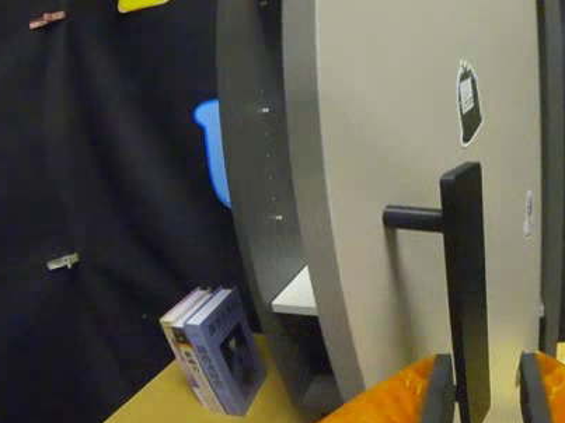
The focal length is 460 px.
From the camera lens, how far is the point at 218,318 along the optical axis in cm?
78.1

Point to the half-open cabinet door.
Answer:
(401, 104)

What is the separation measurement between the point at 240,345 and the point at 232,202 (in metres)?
0.410

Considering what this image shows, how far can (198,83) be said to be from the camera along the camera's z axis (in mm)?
1051

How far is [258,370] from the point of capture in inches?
35.14

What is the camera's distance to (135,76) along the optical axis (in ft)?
3.618

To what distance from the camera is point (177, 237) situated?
3.831ft

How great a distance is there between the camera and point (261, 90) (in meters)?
0.594

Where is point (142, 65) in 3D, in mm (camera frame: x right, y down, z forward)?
(-390, -390, 1090)

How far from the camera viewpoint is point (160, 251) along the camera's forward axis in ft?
3.945

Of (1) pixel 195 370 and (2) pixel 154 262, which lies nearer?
(1) pixel 195 370

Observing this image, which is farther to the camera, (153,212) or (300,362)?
(153,212)

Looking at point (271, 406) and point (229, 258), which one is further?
point (229, 258)

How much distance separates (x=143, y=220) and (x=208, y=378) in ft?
1.817

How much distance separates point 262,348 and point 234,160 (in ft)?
2.146

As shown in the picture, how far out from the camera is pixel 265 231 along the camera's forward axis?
1.983 ft

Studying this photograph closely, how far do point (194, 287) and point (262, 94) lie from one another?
30.08 inches

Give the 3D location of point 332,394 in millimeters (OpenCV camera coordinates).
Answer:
(50, 315, 652)
